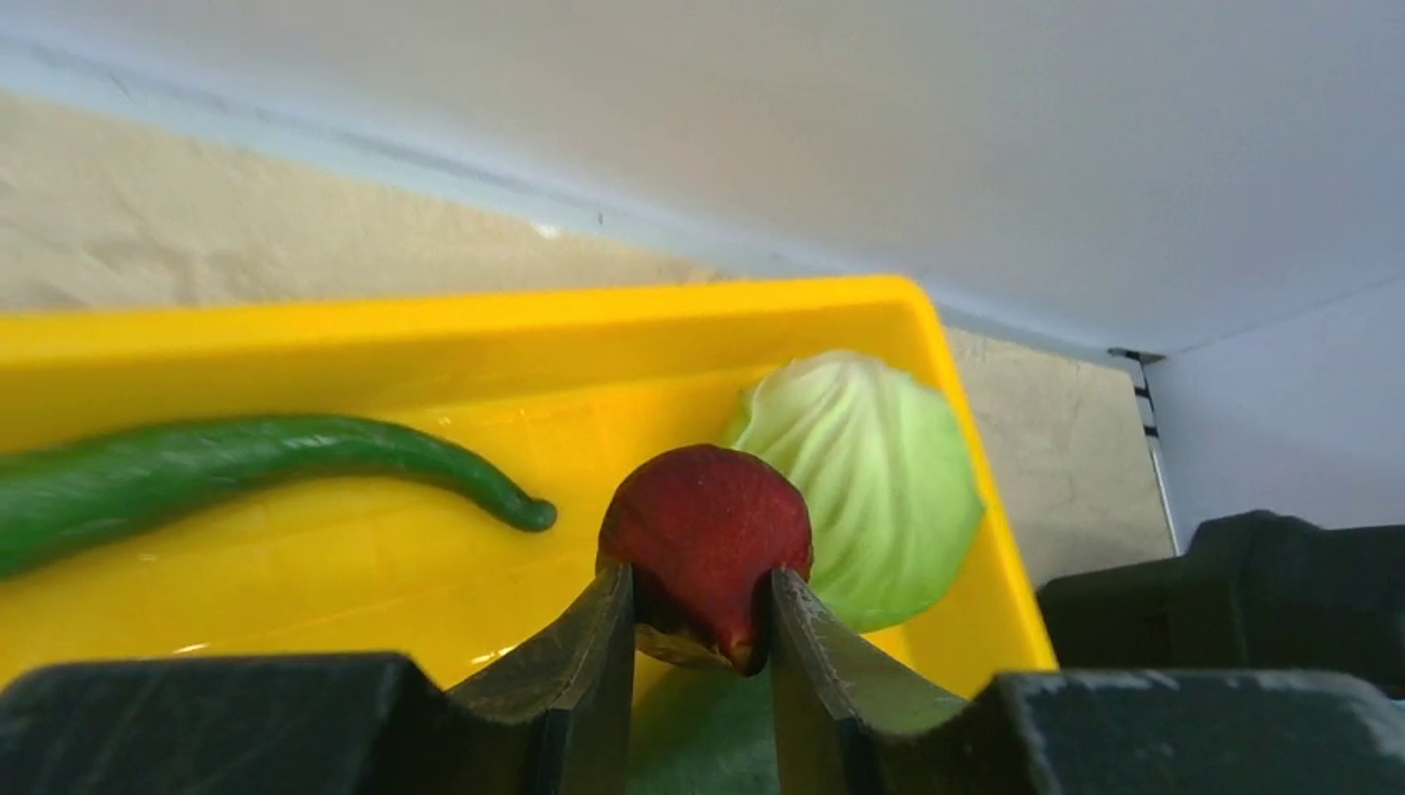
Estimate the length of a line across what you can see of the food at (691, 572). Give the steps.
Real size ≈ 4.5 cm
Edge pixels: (651, 654), (750, 456)
Size in the image = sqrt((750 - 651)^2 + (654 - 456)^2) = 221 px
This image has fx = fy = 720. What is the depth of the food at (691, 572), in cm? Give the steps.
Depth = focal length * real size / size in the image = 720 * 4.5 / 221 = 14.7 cm
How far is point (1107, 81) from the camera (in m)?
0.261
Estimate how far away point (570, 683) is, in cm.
8.1
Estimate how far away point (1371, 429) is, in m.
0.437
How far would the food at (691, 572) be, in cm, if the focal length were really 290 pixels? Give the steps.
Depth = focal length * real size / size in the image = 290 * 4.5 / 221 = 5.9 cm
